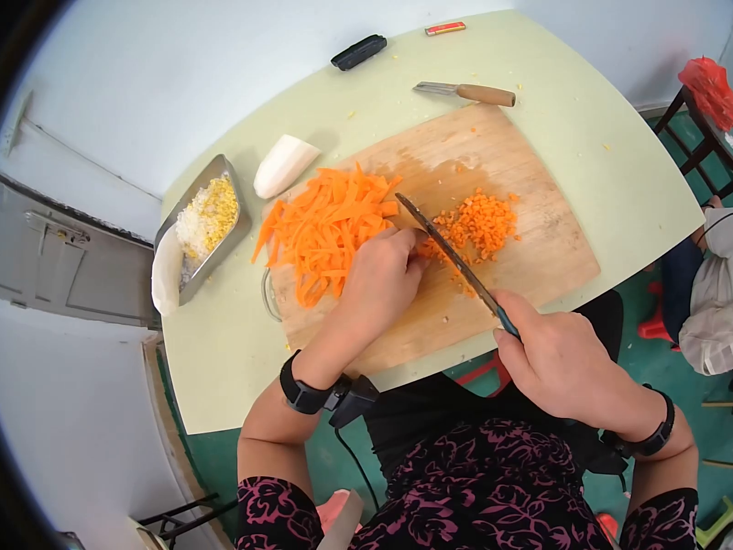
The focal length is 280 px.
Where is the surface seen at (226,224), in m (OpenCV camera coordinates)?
(-0.236, -0.082, 0.424)

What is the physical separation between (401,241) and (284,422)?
216mm

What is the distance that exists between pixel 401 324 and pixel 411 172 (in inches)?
7.21

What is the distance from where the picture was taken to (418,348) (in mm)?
289

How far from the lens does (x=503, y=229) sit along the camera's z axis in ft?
0.90

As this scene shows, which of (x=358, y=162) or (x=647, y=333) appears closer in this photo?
(x=358, y=162)

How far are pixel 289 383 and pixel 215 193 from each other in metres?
0.36

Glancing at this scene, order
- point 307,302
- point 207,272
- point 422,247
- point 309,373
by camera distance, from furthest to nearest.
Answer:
point 207,272
point 307,302
point 422,247
point 309,373

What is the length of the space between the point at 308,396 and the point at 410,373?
0.12 metres

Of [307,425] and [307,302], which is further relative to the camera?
[307,302]

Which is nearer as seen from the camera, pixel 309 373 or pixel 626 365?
pixel 309 373

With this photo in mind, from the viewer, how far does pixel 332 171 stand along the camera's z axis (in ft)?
1.19

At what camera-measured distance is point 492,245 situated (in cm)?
27.5

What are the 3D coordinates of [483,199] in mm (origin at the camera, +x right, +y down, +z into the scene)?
(127, -85, 287)

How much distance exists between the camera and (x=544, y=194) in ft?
0.88

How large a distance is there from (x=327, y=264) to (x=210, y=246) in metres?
0.24

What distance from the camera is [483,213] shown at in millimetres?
281

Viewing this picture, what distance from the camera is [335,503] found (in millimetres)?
896

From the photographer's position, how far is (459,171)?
1.009ft

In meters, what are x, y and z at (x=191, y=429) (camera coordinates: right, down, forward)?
(-0.432, 0.357, 0.498)

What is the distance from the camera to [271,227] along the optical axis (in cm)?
37.1

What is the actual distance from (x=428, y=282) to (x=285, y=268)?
18.5 centimetres

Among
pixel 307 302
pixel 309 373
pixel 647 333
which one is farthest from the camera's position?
pixel 647 333
